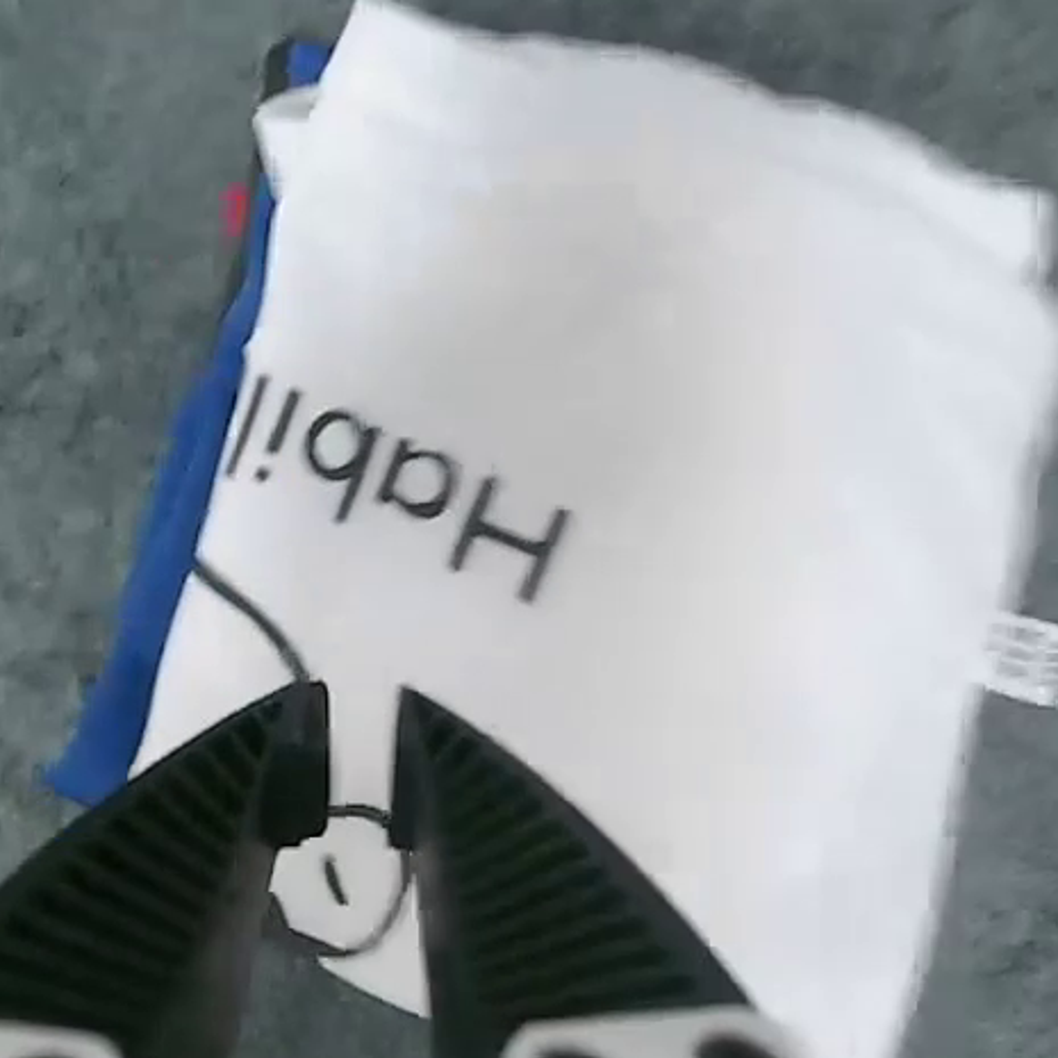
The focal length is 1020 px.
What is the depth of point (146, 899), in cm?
9.3
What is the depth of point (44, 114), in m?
0.265
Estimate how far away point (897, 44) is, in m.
0.285
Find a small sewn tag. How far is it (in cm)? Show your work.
Pixel: (1025, 656)
Edge pixels: (1020, 702), (1040, 622)
Size in the image = √((1040 − 1020)² + (702 − 622)²) = 82 px
Actual size ≈ 2.2 cm
Distance = focal length × actual size ÷ size in the image = 1020 × 2.2 ÷ 82 = 27.4 cm
